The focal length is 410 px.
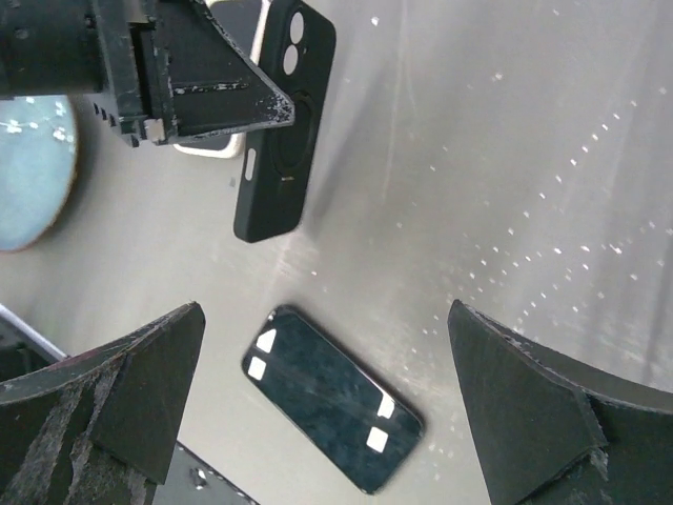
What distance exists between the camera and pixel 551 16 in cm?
28.1

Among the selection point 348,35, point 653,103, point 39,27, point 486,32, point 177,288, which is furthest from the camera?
point 177,288

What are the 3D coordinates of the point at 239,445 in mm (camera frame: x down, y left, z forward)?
(160, 82, 346)

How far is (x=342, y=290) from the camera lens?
1.059 feet

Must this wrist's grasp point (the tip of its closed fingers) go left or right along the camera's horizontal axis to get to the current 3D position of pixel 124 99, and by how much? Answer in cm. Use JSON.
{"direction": "left", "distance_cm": 8.3}

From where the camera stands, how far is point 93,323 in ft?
1.418

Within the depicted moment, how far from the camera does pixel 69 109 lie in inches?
17.54

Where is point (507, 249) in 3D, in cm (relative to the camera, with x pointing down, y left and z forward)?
(-0.4, -11.6, 27.8)

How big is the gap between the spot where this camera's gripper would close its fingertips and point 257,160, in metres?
0.144

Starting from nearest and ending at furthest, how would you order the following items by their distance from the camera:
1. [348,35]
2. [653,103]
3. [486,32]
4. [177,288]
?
1. [653,103]
2. [486,32]
3. [348,35]
4. [177,288]

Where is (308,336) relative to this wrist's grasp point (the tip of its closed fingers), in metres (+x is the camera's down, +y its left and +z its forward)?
(0.042, 0.018, 0.173)

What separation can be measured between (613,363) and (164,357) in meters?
0.256

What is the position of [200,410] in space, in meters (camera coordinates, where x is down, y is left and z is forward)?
(0.138, 0.121, 0.365)

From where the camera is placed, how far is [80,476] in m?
0.077

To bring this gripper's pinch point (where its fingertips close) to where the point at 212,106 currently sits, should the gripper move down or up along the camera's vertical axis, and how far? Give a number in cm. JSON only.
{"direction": "up", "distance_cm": 9.6}

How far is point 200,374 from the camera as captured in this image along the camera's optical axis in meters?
0.369

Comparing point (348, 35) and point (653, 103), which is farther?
point (348, 35)

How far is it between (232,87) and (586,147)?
8.76 inches

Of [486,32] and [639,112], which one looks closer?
[639,112]

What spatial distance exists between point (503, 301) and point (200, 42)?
235mm

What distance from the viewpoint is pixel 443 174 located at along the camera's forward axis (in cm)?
30.0

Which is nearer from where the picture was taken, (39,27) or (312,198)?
(39,27)

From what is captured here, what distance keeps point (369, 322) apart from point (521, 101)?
0.623 ft

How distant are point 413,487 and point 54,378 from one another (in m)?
0.271

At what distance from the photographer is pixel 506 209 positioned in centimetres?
28.0

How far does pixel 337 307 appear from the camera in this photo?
323 millimetres

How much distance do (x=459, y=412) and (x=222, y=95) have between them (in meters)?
0.247
